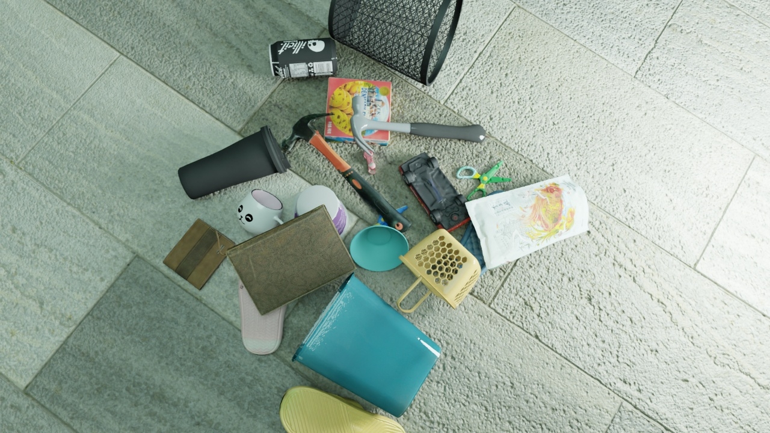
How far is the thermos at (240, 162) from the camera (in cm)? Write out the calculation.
Edge pixels: (185, 193), (280, 146)
Real size parallel to the image plane ≈ 22.2 cm
Size in pixels = √((280 - 185)² + (193 - 146)²) = 106 px
Focal length ≈ 550 px
Distance = focal length × real size / size in pixels = 550 × 22.2 / 106 = 115.2 cm
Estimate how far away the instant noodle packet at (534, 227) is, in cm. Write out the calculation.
Edge pixels: (477, 236), (587, 199)
Real size parallel to the image plane ≈ 24.5 cm
Size in pixels = √((587 - 477)² + (236 - 199)²) = 116 px
Distance = focal length × real size / size in pixels = 550 × 24.5 / 116 = 116.2 cm
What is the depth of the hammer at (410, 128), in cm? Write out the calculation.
Edge pixels: (351, 105), (485, 138)
Real size parallel to the image plane ≈ 30.3 cm
Size in pixels = √((485 - 351)² + (138 - 105)²) = 138 px
Distance = focal length × real size / size in pixels = 550 × 30.3 / 138 = 120.8 cm
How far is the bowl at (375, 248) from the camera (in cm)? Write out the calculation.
Edge pixels: (349, 247), (408, 247)
Real size parallel to the image plane ≈ 12.4 cm
Size in pixels = 408 - 349 = 59 px
Distance = focal length × real size / size in pixels = 550 × 12.4 / 59 = 115.6 cm
